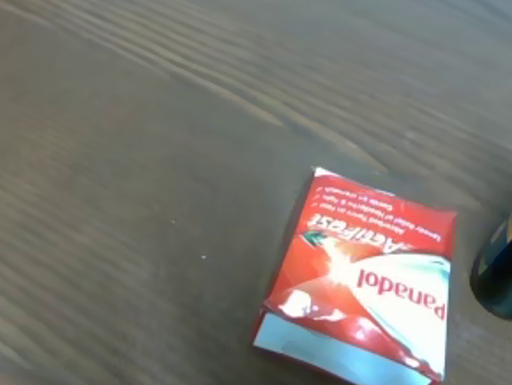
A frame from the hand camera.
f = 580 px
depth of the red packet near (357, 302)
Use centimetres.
22.1 cm
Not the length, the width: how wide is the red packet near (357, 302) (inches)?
2.6 in
